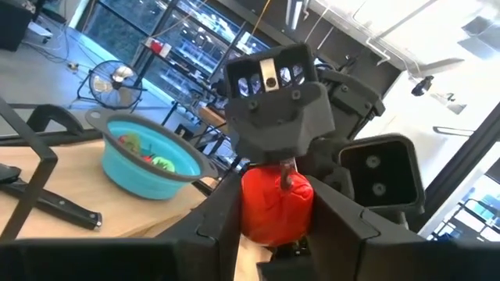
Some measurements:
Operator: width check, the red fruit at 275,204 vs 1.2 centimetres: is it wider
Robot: Yes
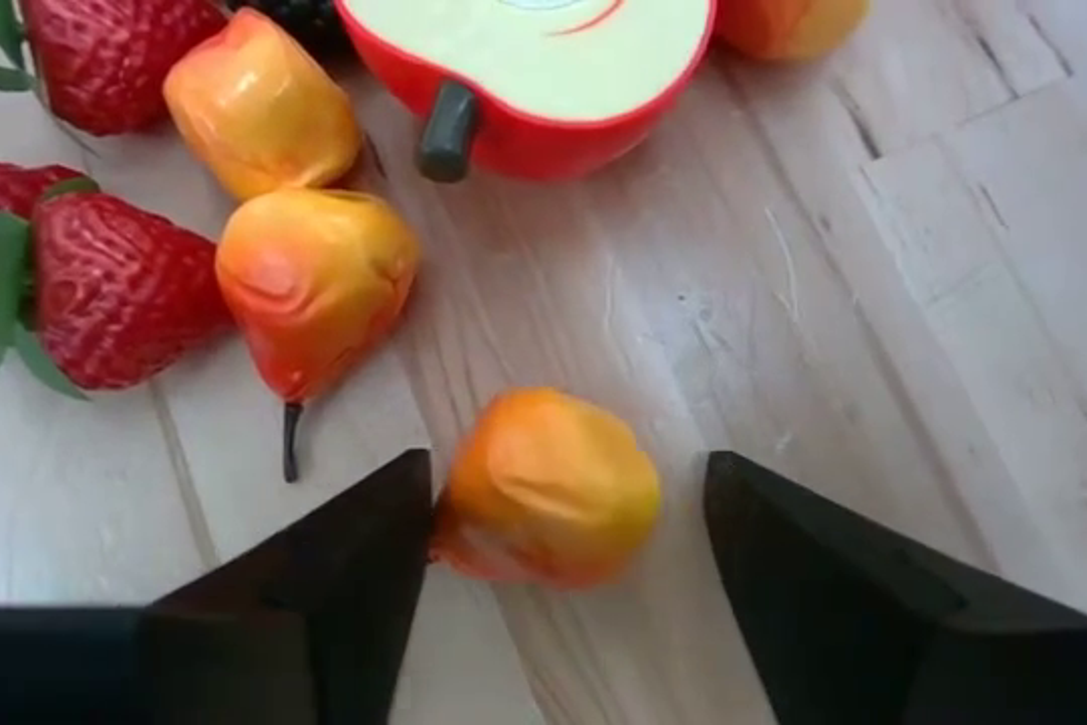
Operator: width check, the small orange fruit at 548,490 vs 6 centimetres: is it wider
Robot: No
